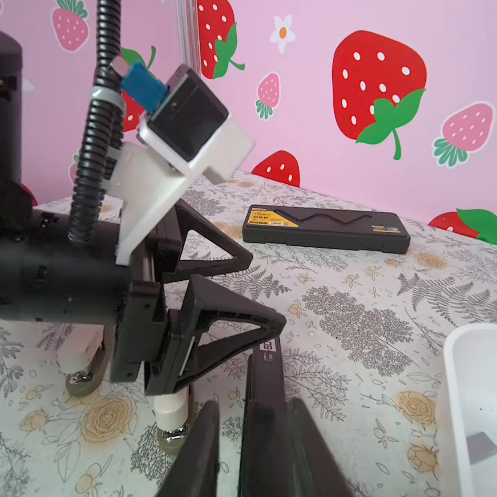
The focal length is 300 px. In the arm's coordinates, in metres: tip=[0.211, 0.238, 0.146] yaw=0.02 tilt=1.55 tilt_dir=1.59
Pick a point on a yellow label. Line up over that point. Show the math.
Yellow label: at (263, 217)
Spot straight below the gripper: below the picture
Gap right in the picture ≈ 0.024 m
Gap up in the picture ≈ 0.388 m
Picture right, in the arm's axes = (cos(yaw), sin(yaw)) = (cos(0.02), sin(0.02)) = (1.000, 0.020)
Picture up, in the arm's axes = (-sin(yaw), cos(yaw)) = (-0.020, 1.000)
Move = gap right × picture right + gap up × picture up = 0.024 × (1.000, 0.020) + 0.388 × (-0.020, 1.000) = (0.016, 0.388) m
Goal = tip + move = (0.211, 0.238) + (0.016, 0.388) = (0.227, 0.626) m
Length of the move = √(0.016² + 0.388²) = 0.388 m
Lined up before the move (within 0.02 m)? 0.388 ≥ 0.02, so no
